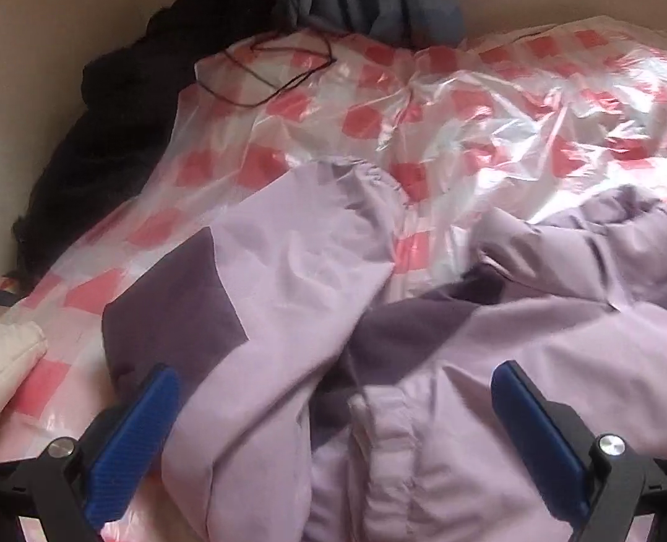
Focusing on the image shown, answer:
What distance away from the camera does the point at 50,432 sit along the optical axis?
0.199 m

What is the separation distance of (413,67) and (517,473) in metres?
0.615

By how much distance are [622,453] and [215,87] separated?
0.572m

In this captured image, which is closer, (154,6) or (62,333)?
(62,333)

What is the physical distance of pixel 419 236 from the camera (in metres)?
0.378

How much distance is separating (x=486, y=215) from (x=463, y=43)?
1.740 feet

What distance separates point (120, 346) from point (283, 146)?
324mm

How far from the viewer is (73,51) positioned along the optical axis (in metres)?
0.552

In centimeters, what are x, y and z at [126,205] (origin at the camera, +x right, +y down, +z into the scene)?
(-25.3, -7.9, 41.5)

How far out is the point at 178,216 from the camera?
1.319 feet

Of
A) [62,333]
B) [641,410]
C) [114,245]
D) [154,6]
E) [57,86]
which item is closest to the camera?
[641,410]

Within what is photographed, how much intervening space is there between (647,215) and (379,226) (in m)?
0.265

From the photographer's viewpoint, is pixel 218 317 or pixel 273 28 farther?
pixel 273 28

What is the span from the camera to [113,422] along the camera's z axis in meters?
0.076

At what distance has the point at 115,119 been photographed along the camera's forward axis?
41.6cm

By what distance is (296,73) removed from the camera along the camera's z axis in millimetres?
511

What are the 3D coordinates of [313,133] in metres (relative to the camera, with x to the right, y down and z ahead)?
(-0.026, -0.179, 0.476)

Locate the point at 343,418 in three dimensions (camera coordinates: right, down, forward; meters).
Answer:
(0.006, 0.099, 0.245)

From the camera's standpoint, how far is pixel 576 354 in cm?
19.4

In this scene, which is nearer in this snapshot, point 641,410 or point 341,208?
point 641,410

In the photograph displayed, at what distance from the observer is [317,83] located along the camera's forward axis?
51.2 centimetres

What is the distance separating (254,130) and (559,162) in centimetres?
38.0

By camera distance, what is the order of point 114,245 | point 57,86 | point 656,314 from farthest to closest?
1. point 57,86
2. point 114,245
3. point 656,314
